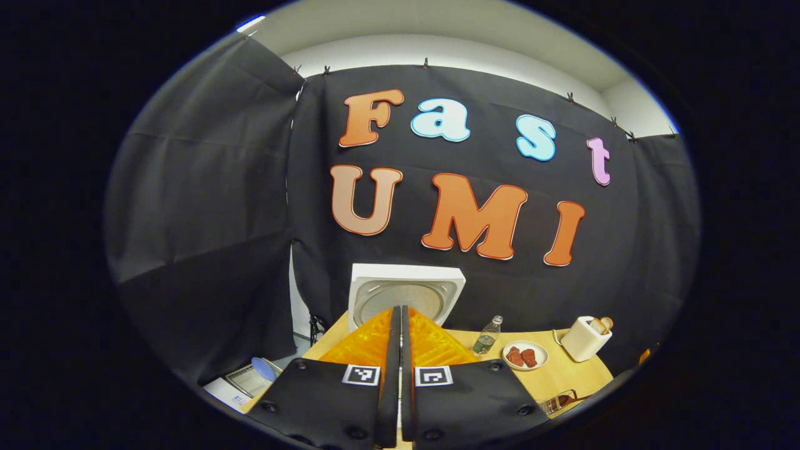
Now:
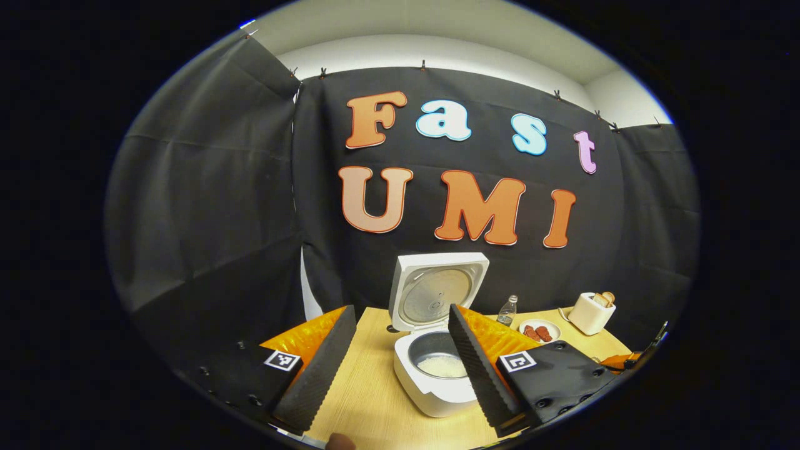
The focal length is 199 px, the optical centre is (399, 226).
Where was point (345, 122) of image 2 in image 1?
[341, 120]
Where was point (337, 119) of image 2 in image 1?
[335, 117]
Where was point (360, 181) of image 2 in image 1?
[350, 180]
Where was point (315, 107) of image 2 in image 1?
[316, 105]
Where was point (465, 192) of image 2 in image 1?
[458, 198]
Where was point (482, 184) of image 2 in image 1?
[478, 190]
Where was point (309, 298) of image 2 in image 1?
[295, 293]
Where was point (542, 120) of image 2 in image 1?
[552, 123]
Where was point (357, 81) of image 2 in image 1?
[358, 79]
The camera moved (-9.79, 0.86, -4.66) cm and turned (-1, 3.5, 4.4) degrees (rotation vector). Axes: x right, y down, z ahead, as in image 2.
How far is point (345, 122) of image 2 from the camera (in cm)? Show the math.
In image 1: (341, 120)
Lens distortion: too large to triangulate
Depth: about 78.3 cm
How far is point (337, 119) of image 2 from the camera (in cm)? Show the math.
In image 1: (335, 117)
Lens distortion: too large to triangulate
Depth: about 78.3 cm
